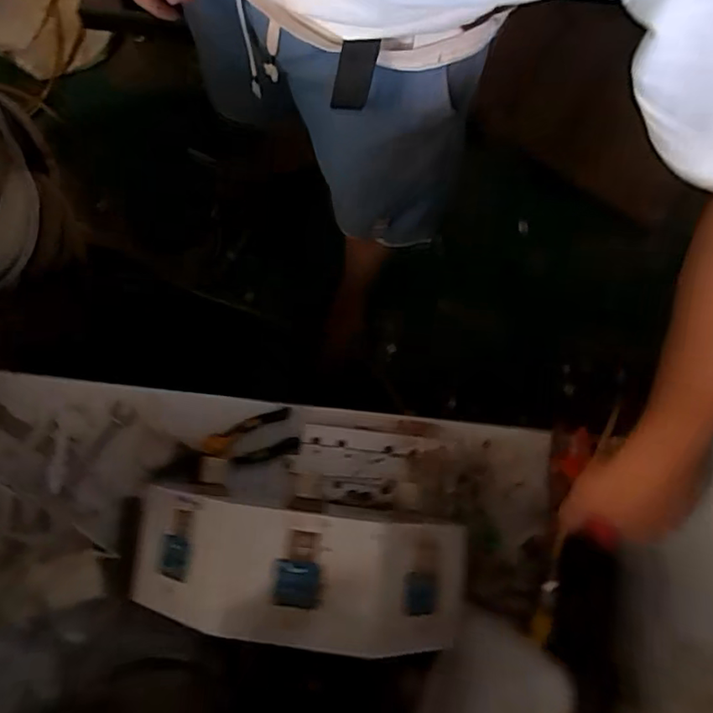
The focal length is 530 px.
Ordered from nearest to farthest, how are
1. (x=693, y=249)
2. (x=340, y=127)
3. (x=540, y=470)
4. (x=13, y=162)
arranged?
(x=693, y=249) < (x=340, y=127) < (x=540, y=470) < (x=13, y=162)

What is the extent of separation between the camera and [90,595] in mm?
604

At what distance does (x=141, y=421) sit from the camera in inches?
25.36

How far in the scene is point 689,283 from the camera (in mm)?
388

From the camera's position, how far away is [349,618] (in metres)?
0.509

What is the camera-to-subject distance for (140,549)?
1.845 ft

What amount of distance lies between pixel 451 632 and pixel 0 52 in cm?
168.8

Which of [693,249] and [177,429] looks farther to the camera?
[177,429]

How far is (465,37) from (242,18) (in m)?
0.268

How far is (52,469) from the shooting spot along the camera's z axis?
0.594 metres

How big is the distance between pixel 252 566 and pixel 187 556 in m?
0.070

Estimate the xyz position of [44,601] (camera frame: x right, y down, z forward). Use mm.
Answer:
(-368, 289, 585)

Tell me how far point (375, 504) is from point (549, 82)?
3.678 ft

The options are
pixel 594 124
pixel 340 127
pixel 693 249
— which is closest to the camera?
pixel 693 249

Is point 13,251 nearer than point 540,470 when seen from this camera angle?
No

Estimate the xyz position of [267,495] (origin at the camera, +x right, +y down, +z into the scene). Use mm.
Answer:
(-110, 167, 627)

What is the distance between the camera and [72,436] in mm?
620

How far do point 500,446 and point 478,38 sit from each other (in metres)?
0.467

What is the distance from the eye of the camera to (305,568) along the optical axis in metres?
0.506

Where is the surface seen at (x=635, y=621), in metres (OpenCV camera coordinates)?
(0.300, 0.290, 0.631)

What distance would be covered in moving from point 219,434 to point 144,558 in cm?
16.4

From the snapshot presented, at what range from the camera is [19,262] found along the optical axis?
859 millimetres

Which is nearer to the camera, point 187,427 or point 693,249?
point 693,249
